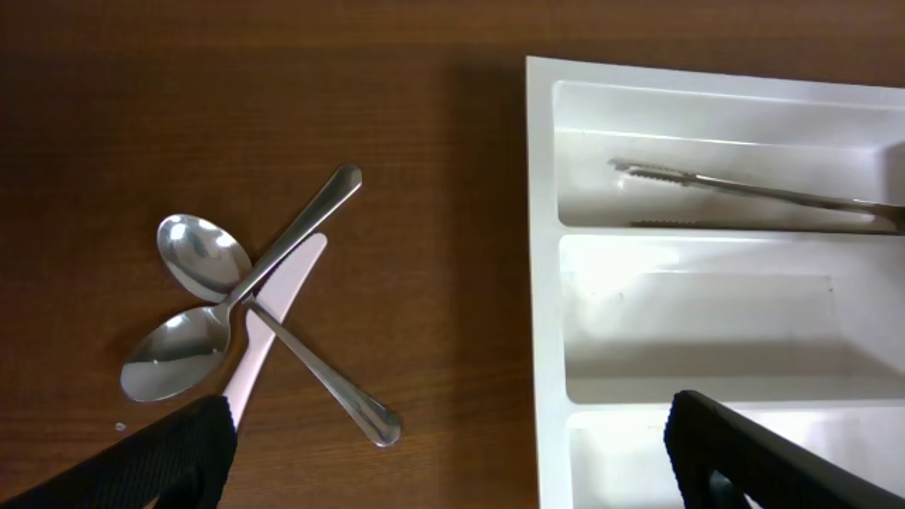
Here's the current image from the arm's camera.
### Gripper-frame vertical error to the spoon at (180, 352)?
0.096 m down

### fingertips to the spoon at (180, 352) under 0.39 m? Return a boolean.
True

